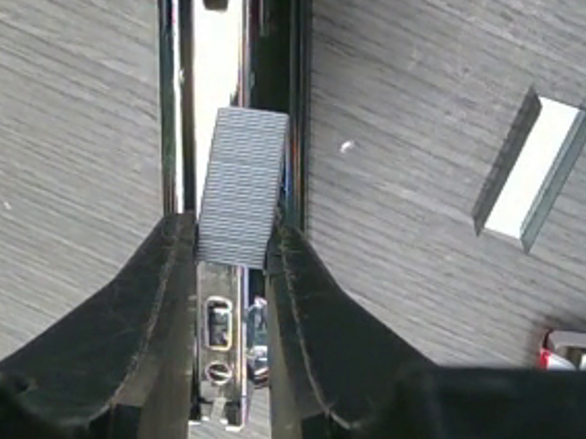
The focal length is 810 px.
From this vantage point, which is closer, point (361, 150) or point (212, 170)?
point (212, 170)

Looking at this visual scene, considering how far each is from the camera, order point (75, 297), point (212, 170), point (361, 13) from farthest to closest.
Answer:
point (75, 297)
point (361, 13)
point (212, 170)

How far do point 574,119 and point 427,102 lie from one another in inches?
1.30

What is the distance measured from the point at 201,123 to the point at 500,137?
0.245 feet

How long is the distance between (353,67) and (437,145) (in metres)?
0.03

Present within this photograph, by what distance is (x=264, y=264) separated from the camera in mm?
136

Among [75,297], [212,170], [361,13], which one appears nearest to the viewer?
[212,170]

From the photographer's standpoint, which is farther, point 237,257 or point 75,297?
point 75,297

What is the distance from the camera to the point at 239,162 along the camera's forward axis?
13.7cm

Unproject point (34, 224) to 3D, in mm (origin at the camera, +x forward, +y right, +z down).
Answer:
(215, -69, 1)

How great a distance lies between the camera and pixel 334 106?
0.625ft

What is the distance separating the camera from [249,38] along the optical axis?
14.9 cm

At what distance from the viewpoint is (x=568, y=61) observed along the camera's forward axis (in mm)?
180

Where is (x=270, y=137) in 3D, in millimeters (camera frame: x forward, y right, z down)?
(136, -4, -14)

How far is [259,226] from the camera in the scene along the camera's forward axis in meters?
0.14

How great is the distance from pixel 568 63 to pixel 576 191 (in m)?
0.03

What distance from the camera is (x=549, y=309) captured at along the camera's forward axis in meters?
0.21

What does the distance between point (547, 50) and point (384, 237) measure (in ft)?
0.20

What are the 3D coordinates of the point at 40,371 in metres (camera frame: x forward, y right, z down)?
(0.079, -0.025, 0.015)

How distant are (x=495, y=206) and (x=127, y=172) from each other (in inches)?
3.58

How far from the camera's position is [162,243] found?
5.09 inches

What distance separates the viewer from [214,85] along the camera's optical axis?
152 millimetres
